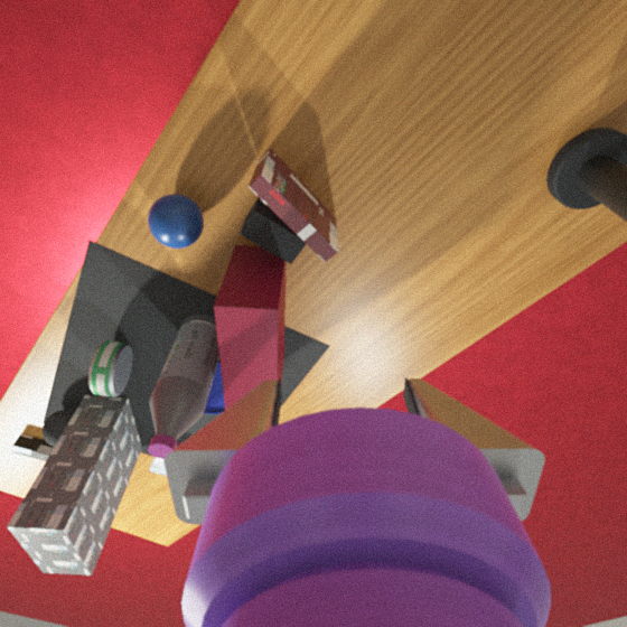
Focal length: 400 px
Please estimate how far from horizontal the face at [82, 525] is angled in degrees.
90 deg.
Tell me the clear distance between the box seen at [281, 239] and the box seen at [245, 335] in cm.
0.5 cm.
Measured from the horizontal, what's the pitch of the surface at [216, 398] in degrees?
0 deg.
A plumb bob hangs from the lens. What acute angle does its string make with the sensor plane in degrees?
52 deg.
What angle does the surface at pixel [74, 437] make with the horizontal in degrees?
90 deg.
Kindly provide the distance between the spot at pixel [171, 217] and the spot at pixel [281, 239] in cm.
12.8 cm.
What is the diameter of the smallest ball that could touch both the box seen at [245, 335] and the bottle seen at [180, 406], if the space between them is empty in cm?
2.4 cm.
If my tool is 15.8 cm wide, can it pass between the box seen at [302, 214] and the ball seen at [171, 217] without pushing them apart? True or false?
False.
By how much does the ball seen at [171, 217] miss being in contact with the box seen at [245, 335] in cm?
4.5 cm.
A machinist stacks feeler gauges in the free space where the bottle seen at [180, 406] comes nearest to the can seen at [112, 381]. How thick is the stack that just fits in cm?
8.3 cm.
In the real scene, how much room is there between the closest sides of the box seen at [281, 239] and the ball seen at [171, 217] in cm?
4.6 cm.
